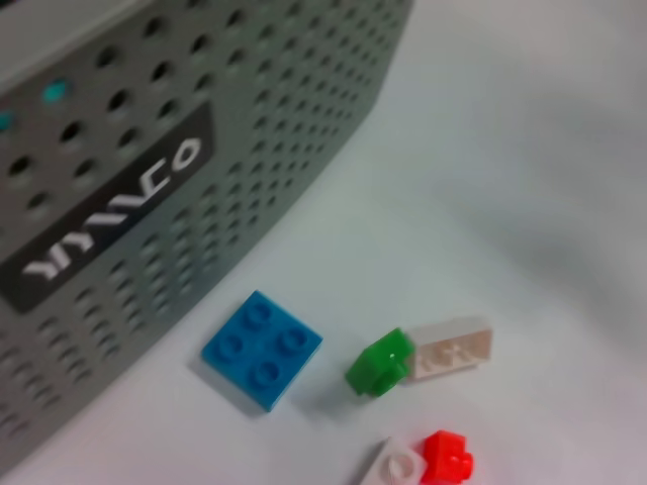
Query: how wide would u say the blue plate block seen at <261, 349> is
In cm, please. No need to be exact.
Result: 3 centimeters.
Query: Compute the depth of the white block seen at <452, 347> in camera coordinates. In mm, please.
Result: 227 millimeters.
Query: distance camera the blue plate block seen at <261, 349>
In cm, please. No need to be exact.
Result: 22 centimeters.
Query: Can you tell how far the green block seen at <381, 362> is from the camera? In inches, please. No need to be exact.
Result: 8 inches.
